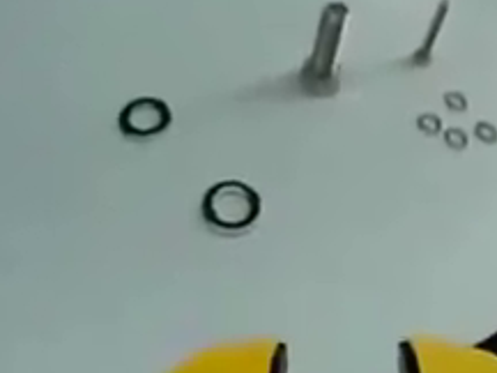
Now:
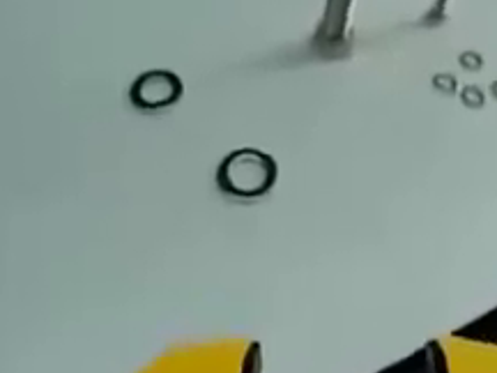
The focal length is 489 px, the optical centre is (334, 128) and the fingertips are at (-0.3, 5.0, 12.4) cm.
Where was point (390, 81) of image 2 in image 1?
[375, 120]
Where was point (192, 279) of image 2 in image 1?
[175, 307]
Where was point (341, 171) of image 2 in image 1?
[325, 207]
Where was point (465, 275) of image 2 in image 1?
[441, 306]
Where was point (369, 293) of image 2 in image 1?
[350, 326]
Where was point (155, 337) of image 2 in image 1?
[144, 358]
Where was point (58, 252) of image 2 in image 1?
[45, 274]
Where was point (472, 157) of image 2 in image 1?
[453, 198]
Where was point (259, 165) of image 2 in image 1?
[243, 198]
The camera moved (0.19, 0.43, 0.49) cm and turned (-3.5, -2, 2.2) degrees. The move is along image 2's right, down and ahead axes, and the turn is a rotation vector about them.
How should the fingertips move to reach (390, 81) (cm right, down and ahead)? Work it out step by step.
Match in image 1: (375, 120)
Lens distortion: small
Without the rotation = (375, 120) rotated by (3.5, 2, -2.2) degrees = (391, 88)
Shift in y = 88 - 81 = 7 px, too small to triangulate
Depth ≈ 34.1 cm
Right of the camera = (x - centre x) · depth / focal length = (390 - 334) · 34.1 / 489 = 3.9 cm
Down from the camera = (y - centre y) · depth / focal length = (81 - 128) · 34.1 / 489 = -3.3 cm
Offset = (right, down, depth) - fingertips = (3.9, -3.3, 34.1) - (-0.3, 5.0, 12.4) = (4.2, -8.3, 21.7) cm
Is that point where the fingertips would close? no
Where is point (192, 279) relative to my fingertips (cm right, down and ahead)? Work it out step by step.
Match in image 1: (175, 307)
Lens distortion: too large to triangulate
Depth ≈ 23.9 cm
Right of the camera ≈ -7.5 cm
Down from the camera ≈ 7.9 cm
Offset = (right, down, depth) - fingertips = (-7.5, 7.9, 23.9) - (-0.3, 5.0, 12.4) = (-7.2, 2.9, 11.5) cm
Is that point where the fingertips would close? no
